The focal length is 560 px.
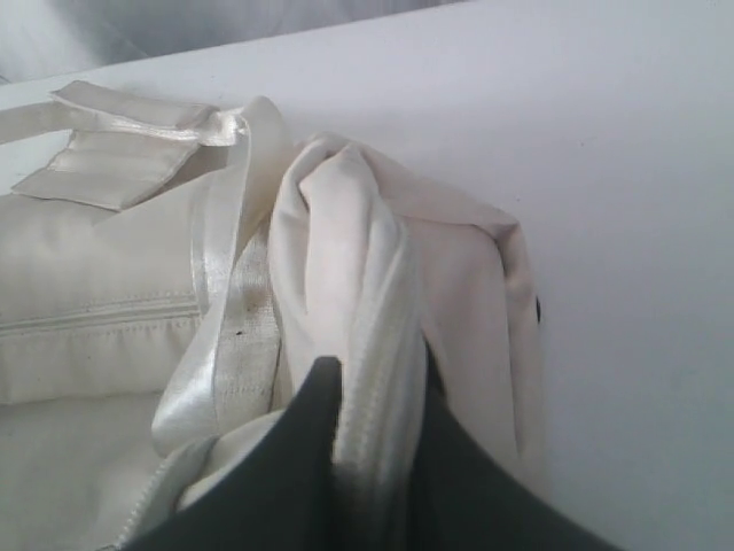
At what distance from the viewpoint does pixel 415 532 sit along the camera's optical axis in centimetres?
7.4

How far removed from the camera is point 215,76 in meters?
0.355

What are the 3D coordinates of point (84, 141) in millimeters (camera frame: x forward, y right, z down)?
(356, -176, -70)

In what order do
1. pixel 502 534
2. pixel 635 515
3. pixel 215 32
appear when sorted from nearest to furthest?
pixel 502 534 < pixel 635 515 < pixel 215 32

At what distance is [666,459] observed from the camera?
0.209 m

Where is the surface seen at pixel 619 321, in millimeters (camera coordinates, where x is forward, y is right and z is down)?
(230, 103, 28)

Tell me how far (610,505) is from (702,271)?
0.097m

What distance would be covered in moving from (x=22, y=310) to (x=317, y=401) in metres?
0.234

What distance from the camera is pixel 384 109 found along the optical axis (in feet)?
0.999

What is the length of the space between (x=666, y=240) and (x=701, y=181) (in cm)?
3.0

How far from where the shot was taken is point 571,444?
0.220 meters

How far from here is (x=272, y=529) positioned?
2.43 inches

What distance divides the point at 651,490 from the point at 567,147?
0.481 feet

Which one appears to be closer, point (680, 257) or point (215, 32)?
point (680, 257)

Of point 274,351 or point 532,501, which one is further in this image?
point 274,351

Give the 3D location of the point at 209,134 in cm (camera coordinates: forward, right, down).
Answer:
(32.3, -8.9, -6.8)

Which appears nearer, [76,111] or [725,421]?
[725,421]

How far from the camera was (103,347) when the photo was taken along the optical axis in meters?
0.261

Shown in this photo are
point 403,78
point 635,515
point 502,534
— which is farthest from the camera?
point 403,78

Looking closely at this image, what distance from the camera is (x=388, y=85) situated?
0.309 m

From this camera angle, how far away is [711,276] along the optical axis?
0.225m

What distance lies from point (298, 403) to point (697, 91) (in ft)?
0.798

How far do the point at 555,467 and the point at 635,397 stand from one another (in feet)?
0.134
